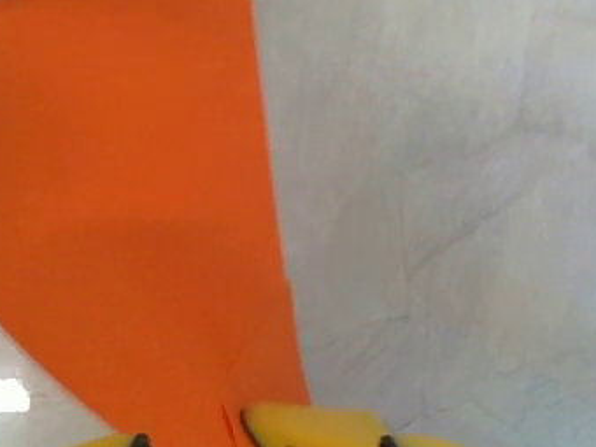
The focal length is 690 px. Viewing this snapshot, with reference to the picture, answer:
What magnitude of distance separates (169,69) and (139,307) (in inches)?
2.24

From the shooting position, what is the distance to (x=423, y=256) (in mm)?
242

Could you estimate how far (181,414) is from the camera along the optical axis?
17.5 centimetres

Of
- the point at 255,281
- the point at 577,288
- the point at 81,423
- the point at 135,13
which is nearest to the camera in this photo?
the point at 135,13

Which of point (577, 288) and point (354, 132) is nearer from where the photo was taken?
point (354, 132)

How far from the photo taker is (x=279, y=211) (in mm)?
187

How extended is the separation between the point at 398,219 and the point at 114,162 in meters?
0.106

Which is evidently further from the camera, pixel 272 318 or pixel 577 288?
pixel 577 288

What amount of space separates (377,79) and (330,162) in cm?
2.7

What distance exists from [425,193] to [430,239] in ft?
0.064

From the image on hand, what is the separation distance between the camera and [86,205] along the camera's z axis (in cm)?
14.6

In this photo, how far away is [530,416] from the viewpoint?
35.8 cm

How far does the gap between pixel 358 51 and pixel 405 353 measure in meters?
0.120

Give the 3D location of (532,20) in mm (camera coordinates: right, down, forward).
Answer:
(79, -69, 234)

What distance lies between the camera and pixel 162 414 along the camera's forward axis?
17.3cm

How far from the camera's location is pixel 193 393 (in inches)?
6.94

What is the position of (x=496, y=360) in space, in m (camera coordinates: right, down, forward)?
(0.087, 0.060, 0.310)

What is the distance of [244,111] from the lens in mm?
166

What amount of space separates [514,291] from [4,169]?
0.226m

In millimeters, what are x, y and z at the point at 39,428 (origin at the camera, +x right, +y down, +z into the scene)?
(-61, 48, 160)

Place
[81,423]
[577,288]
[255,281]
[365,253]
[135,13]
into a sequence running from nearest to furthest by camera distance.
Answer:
[135,13] → [81,423] → [255,281] → [365,253] → [577,288]

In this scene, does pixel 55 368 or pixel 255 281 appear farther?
pixel 255 281

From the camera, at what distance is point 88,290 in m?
0.154
